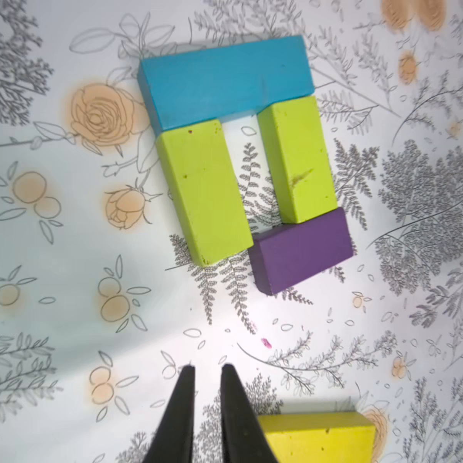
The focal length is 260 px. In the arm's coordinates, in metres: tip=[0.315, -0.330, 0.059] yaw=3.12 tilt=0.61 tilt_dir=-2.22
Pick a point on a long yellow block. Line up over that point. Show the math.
Long yellow block: at (191, 148)
Going straight down, the gripper lands at: (174, 337)
Error right in the picture ≈ 0.003 m
Error up in the picture ≈ 0.084 m
Picture right, in the arm's axes = (cos(yaw), sin(yaw)) = (cos(3.12), sin(3.12)) = (-1.000, 0.022)
Picture up, in the arm's axes = (-sin(yaw), cos(yaw)) = (-0.022, -1.000)
Move = error right × picture right + error up × picture up = 0.003 × (-1.000, 0.022) + 0.084 × (-0.022, -1.000) = (-0.005, -0.084) m
Target = tip + move = (0.315, -0.330) + (-0.005, -0.084) = (0.310, -0.414) m
Length of the move = √((-0.005)² + (-0.084)²) = 0.084 m
Lined up to begin with (within 0.02 m)? 0.084 ≥ 0.02, so no
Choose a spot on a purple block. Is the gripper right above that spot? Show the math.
Purple block: at (294, 251)
Going straight down, the gripper lands at: (174, 337)
Error right in the picture ≈ 0.061 m
Error up in the picture ≈ 0.039 m
Picture right, in the arm's axes = (cos(yaw), sin(yaw)) = (cos(3.12), sin(3.12)) = (-1.000, 0.022)
Picture up, in the arm's axes = (-sin(yaw), cos(yaw)) = (-0.022, -1.000)
Move = error right × picture right + error up × picture up = 0.061 × (-1.000, 0.022) + 0.039 × (-0.022, -1.000) = (-0.062, -0.038) m
Target = tip + move = (0.315, -0.330) + (-0.062, -0.038) = (0.253, -0.368) m
Length of the move = √((-0.062)² + (-0.038)²) = 0.073 m
Lined up (within 0.02 m)? 0.073 ≥ 0.02, so no
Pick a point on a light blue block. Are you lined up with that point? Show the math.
Light blue block: at (201, 85)
Going straight down, the gripper lands at: (174, 337)
Error right in the picture ≈ 0.008 m
Error up in the picture ≈ 0.112 m
Picture right, in the arm's axes = (cos(yaw), sin(yaw)) = (cos(3.12), sin(3.12)) = (-1.000, 0.022)
Picture up, in the arm's axes = (-sin(yaw), cos(yaw)) = (-0.022, -1.000)
Move = error right × picture right + error up × picture up = 0.008 × (-1.000, 0.022) + 0.112 × (-0.022, -1.000) = (-0.010, -0.112) m
Target = tip + move = (0.315, -0.330) + (-0.010, -0.112) = (0.305, -0.442) m
Length of the move = √((-0.010)² + (-0.112)²) = 0.112 m
Lined up (within 0.02 m)? 0.112 ≥ 0.02, so no
